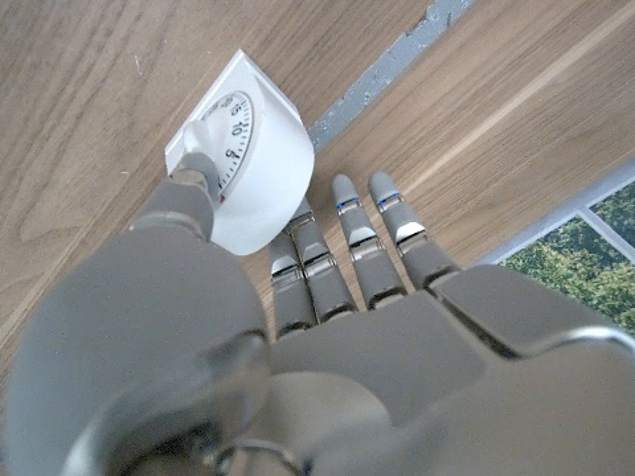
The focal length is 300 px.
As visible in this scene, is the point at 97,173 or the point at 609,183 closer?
the point at 97,173

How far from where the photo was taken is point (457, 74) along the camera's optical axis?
8.49 inches

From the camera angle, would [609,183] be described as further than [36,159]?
Yes

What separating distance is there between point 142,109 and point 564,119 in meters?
0.338

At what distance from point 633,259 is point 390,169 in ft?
0.894

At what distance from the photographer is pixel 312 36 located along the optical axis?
179mm

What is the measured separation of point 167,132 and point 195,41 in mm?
54

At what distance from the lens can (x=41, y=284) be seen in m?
0.242

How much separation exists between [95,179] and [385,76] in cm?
20.6

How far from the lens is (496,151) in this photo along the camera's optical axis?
10.67 inches

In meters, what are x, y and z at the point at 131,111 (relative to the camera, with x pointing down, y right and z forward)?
(-0.070, -0.113, 0.180)

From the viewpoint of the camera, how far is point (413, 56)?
200 millimetres

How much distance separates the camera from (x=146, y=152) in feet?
0.647

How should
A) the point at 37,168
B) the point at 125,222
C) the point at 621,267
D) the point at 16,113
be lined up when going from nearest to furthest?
the point at 16,113 → the point at 37,168 → the point at 125,222 → the point at 621,267

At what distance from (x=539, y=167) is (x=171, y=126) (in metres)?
0.332

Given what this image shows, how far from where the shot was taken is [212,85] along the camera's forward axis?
0.181 meters

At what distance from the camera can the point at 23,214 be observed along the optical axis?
0.202 metres

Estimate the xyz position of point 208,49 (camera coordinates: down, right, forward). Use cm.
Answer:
(-9.9, -6.2, 17.1)

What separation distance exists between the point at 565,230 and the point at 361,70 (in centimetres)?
30.9

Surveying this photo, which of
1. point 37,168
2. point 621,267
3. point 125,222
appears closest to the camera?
point 37,168

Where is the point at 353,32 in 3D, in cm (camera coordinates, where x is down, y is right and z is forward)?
(-11.5, 2.2, 18.3)

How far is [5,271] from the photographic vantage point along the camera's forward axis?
0.226m

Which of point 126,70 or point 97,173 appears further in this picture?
point 97,173
